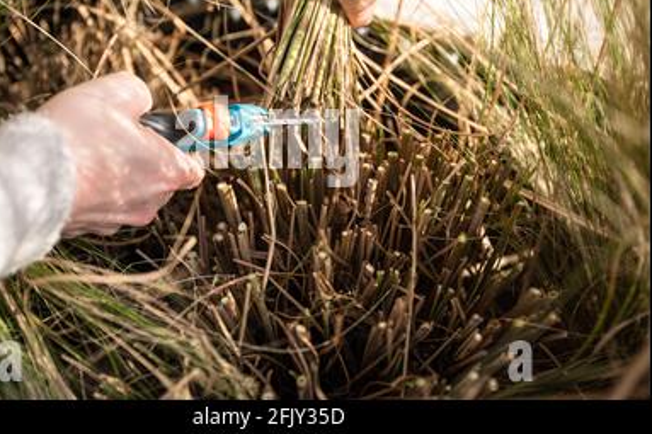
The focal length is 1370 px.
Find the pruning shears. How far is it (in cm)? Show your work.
Position in the image: (215, 125)
Edges: (142, 123), (315, 119)
Size in pixels = √((315 − 142)² + (123 − 119)²) = 173 px
Physical size ≈ 11.5 cm
Depth = focal length × physical size / size in pixels = 1370 × 11.5 / 173 = 91.1 cm
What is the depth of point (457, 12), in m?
0.989
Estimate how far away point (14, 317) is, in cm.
86.1
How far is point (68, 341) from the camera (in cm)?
89.2
